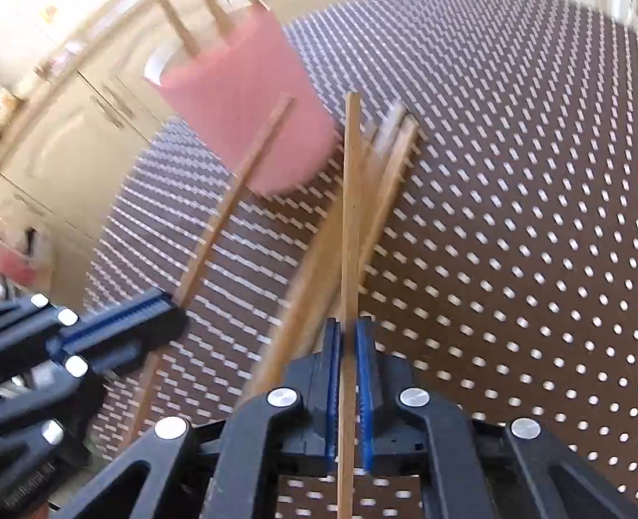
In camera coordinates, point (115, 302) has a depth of 10.6 inches.
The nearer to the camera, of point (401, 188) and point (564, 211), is point (564, 211).
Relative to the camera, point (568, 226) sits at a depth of 5.9 inches.
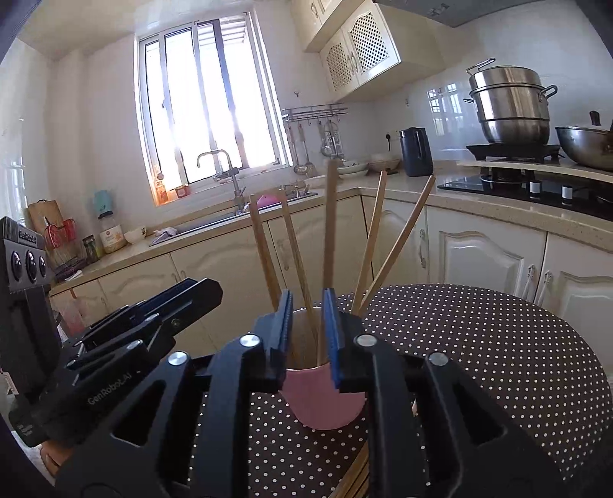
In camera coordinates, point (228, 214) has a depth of 52.4 inches.
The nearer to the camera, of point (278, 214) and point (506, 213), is point (506, 213).
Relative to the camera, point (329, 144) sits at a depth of 60.3 inches.
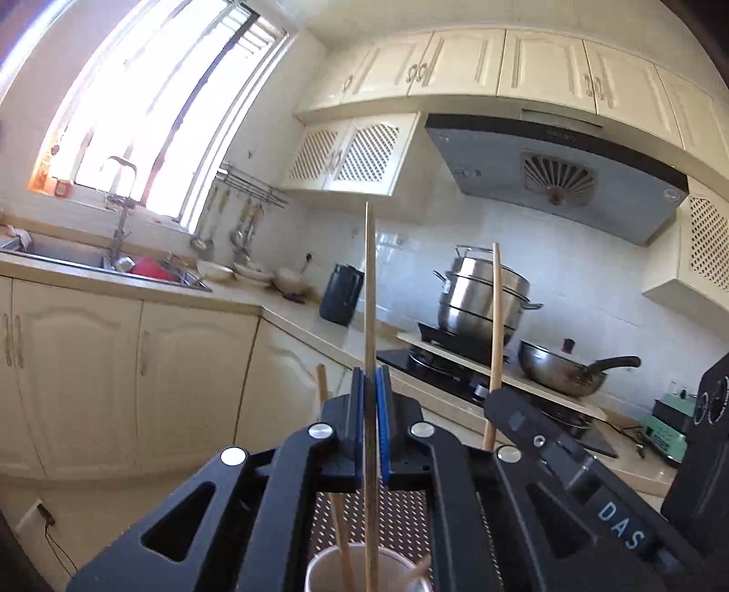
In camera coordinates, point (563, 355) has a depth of 24.2 inches.
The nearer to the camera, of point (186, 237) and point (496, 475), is point (496, 475).
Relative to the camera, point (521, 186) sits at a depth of 36.2 inches.
